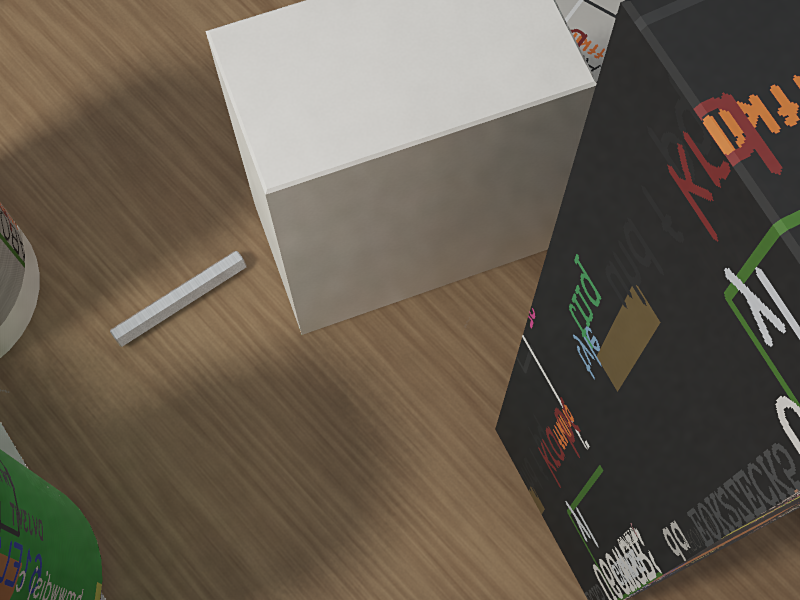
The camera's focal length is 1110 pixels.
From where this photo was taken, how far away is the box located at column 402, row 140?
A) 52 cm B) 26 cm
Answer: B
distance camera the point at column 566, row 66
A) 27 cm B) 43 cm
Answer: A
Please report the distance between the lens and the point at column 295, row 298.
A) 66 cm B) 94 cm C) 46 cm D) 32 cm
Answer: D
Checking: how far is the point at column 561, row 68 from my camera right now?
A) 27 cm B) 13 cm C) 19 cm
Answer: A
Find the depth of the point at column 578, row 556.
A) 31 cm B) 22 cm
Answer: A
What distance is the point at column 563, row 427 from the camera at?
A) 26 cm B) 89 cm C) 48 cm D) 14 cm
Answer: A
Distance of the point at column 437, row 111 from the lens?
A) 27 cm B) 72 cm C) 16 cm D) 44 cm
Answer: A
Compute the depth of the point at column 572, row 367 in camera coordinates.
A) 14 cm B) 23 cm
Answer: B
